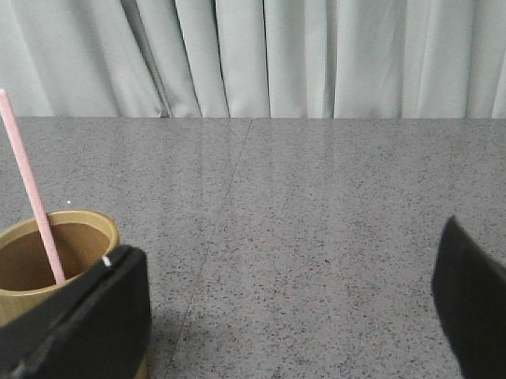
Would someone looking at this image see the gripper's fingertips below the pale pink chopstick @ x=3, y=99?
Yes.
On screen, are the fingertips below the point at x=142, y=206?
Yes.
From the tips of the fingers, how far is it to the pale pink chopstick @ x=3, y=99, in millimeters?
Roughly 265 mm.
